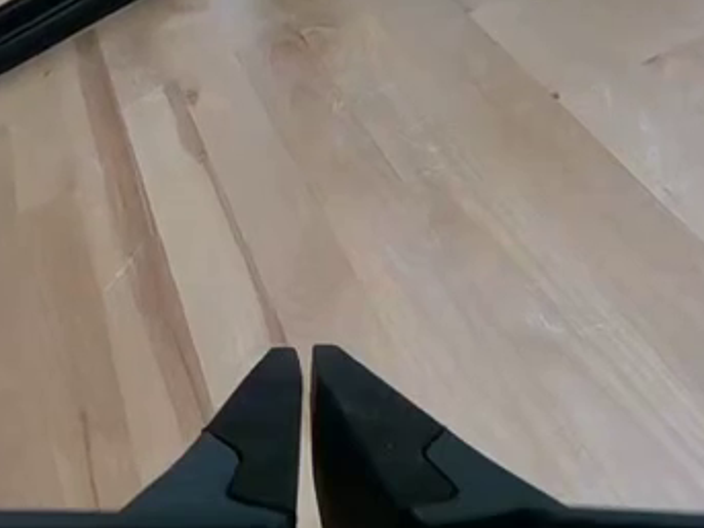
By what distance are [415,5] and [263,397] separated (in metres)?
0.419

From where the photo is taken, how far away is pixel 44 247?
0.413m

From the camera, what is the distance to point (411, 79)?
416mm

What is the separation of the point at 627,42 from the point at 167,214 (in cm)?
28.0

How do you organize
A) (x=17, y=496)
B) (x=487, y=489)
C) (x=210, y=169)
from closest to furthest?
(x=487, y=489)
(x=17, y=496)
(x=210, y=169)

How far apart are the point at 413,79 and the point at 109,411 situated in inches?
10.39

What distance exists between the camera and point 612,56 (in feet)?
1.283

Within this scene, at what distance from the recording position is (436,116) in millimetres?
396

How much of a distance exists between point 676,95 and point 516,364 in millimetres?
169

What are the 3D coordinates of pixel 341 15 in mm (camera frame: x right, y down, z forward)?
(-9, -172, 464)

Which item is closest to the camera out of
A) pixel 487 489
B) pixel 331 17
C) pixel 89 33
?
pixel 487 489

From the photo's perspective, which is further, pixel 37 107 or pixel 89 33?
pixel 89 33

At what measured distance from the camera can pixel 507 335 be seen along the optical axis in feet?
1.042

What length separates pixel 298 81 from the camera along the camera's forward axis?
1.442 feet

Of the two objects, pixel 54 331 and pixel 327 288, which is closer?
pixel 327 288

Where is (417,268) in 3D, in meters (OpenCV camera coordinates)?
(0.031, 0.002, 0.346)

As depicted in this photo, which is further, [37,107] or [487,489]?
[37,107]

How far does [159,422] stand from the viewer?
330mm

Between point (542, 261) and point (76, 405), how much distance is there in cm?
25.0

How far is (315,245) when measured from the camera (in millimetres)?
367

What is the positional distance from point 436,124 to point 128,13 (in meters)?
0.305

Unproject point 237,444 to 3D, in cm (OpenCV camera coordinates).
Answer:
(-1.2, 1.9, 6.9)

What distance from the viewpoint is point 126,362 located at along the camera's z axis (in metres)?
0.353
